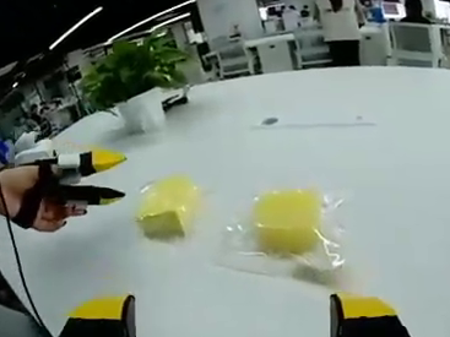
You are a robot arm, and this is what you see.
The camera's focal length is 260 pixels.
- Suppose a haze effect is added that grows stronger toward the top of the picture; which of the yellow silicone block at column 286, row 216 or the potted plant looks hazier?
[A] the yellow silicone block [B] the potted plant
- B
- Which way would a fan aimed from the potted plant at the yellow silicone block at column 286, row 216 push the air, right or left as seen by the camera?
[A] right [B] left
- A
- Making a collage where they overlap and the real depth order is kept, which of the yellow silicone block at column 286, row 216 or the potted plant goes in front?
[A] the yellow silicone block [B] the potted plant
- A
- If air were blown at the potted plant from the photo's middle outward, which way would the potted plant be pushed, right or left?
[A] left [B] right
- A
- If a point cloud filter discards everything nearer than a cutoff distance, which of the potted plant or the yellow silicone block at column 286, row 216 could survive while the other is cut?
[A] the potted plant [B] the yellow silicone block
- A
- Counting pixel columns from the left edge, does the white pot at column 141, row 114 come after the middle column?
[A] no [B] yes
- A
